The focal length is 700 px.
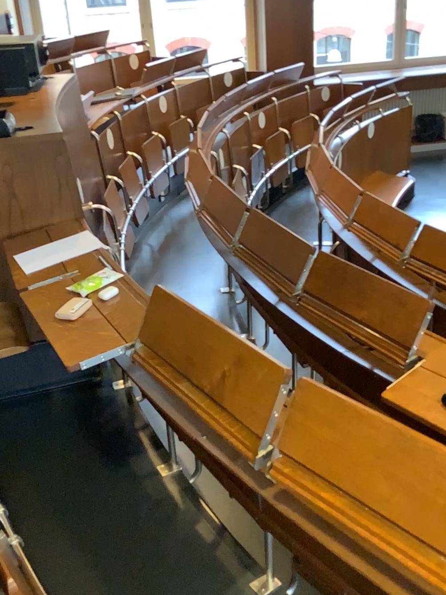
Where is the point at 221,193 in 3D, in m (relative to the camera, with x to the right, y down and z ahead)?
(-0.01, -0.49, 3.34)

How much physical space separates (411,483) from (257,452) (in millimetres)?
387

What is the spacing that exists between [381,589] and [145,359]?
0.86m

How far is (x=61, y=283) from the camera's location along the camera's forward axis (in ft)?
7.64

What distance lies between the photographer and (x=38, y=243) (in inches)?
110

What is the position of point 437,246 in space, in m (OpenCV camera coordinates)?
(0.96, -0.23, 3.14)

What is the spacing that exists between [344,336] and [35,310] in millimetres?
1038

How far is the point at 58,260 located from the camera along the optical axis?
2509mm

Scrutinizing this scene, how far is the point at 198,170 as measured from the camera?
372 centimetres

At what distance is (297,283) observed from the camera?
8.61 ft

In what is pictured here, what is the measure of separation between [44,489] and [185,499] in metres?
0.51

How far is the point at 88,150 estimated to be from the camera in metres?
4.40

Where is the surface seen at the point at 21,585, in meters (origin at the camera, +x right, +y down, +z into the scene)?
(-0.39, 0.56, 1.38)

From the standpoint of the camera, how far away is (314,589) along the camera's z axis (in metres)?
1.99

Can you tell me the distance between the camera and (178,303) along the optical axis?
5.97 feet

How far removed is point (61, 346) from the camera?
2005 millimetres

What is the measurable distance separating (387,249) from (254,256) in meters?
0.87

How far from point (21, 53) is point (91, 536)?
253cm

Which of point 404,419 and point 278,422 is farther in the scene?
point 404,419
